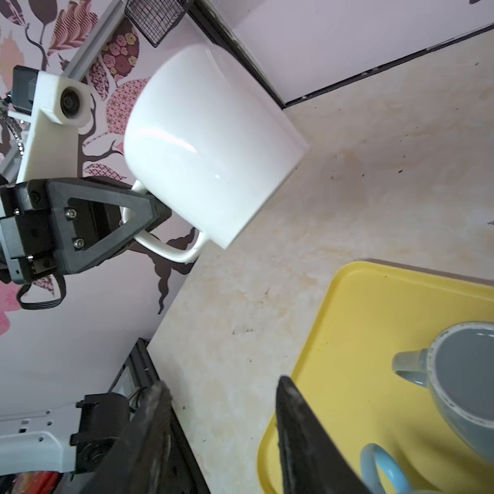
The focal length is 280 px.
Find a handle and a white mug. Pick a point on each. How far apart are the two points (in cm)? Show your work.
Handle: at (409, 362), depth ~ 20.5 cm
White mug: at (214, 146), depth ~ 14.6 cm
Difference in the image plane ~ 19.5 cm
Depth difference = 20.5 - 14.6 = 5.9 cm
Distance = sqrt(difference in the image plane**2 + depth difference**2) = sqrt(19.5**2 + 5.9**2) = 20.4 cm
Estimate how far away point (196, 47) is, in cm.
14.9
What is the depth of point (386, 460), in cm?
22.6
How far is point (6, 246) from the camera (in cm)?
19.3
